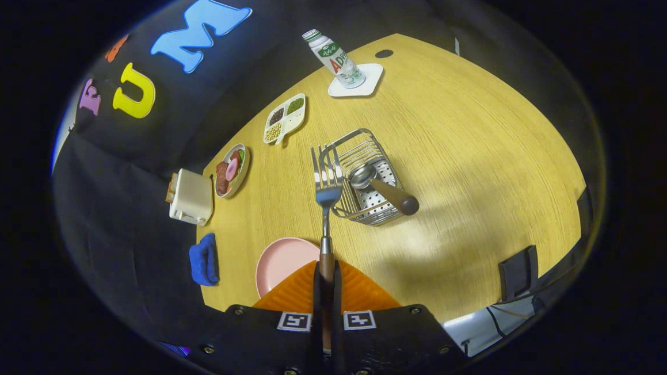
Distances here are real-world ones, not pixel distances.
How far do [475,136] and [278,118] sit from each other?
0.502 meters

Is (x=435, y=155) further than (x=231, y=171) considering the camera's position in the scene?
No

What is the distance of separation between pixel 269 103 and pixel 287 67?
19.2cm

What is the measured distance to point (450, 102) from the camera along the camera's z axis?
23.5cm

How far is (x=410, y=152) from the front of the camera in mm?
254

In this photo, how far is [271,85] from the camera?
57.8 centimetres

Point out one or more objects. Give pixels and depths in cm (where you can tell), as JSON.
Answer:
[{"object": "blue cloth", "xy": [204, 259], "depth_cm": 43.6}, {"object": "divided tray", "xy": [285, 118], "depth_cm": 48.6}, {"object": "fork", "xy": [328, 190]}, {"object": "holder", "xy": [388, 174]}, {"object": "food dish", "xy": [231, 169], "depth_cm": 53.4}, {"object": "pink plate", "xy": [282, 262], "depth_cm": 30.2}]

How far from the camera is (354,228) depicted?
0.260 meters

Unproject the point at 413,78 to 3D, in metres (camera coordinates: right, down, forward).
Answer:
(0.163, -0.253, 0.296)

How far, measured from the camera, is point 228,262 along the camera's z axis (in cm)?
42.5

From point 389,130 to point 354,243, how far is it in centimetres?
20.8

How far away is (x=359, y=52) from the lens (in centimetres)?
44.5

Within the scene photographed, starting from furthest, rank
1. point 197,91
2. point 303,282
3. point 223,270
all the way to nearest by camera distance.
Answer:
1. point 197,91
2. point 223,270
3. point 303,282

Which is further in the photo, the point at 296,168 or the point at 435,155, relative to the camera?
the point at 296,168

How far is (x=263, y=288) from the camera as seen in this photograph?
0.946ft

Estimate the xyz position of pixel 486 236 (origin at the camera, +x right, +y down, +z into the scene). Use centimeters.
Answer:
(17.4, 6.2, 15.4)

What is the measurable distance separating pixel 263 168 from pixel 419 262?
1.420ft

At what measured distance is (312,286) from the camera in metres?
0.101
